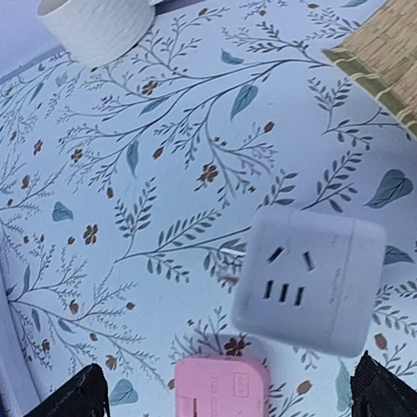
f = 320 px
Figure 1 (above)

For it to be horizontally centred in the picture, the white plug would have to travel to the left.
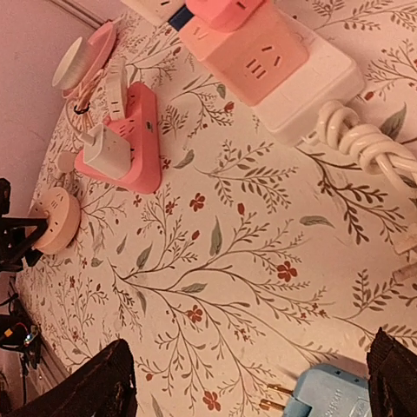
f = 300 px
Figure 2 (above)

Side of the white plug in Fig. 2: left.
